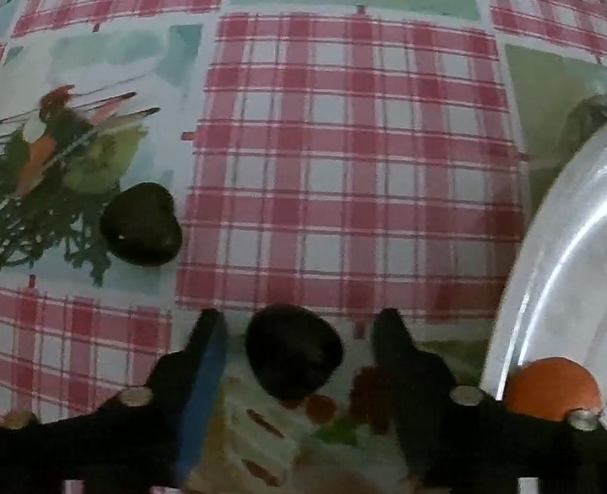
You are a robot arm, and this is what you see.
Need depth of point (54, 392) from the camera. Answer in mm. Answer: 122 millimetres
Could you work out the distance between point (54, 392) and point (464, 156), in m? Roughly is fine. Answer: 0.17 metres
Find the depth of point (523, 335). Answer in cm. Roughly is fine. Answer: 12 centimetres
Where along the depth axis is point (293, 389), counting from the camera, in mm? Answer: 110 millimetres
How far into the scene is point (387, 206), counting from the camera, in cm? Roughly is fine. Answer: 13 centimetres
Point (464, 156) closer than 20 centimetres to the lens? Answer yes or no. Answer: yes
